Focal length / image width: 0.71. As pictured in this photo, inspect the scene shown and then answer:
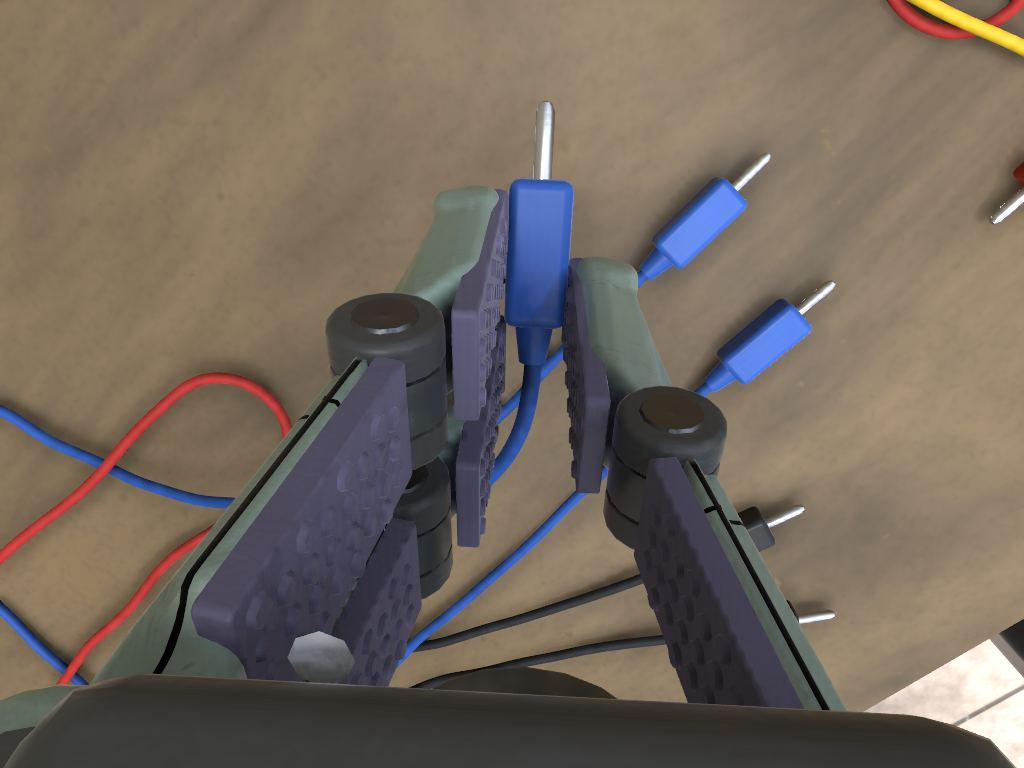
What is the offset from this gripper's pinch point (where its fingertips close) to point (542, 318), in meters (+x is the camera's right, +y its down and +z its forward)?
(0.002, -0.005, 0.009)

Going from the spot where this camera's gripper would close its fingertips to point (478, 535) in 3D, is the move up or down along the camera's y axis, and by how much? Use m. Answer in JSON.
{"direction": "down", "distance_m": 0.032}

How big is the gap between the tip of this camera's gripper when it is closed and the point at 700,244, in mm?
109

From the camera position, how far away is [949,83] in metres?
0.21

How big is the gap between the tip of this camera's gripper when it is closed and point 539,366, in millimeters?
17

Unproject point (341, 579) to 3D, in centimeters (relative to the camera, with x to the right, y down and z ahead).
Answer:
(-1.7, 2.0, 7.4)

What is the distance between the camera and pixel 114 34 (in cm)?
21.9

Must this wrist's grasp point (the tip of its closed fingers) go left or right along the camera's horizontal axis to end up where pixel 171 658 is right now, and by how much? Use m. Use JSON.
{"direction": "left", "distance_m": 0.030}

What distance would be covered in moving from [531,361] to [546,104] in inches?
1.91

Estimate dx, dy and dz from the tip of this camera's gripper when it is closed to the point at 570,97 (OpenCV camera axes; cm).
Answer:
(1.4, -7.8, 8.8)

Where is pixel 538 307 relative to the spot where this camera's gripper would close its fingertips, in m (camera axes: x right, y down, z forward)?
(0.001, -0.007, 0.008)

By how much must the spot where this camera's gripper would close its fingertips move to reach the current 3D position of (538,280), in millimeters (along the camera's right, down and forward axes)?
(1, -12, 6)

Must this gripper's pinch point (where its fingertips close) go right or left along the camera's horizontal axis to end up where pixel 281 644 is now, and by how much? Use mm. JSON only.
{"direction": "left", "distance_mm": 24}

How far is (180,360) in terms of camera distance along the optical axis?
0.25 metres

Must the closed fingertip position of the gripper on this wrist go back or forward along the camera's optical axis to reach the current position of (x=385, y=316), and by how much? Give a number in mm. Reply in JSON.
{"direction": "back", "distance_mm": 41}

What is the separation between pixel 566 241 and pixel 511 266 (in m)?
0.01

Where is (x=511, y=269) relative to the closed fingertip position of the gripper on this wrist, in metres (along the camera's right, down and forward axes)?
(-0.004, -0.014, 0.006)

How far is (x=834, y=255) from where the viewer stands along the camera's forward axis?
0.764 ft

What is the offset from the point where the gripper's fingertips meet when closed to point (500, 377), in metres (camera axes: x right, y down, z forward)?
(-0.006, 0.007, 0.006)
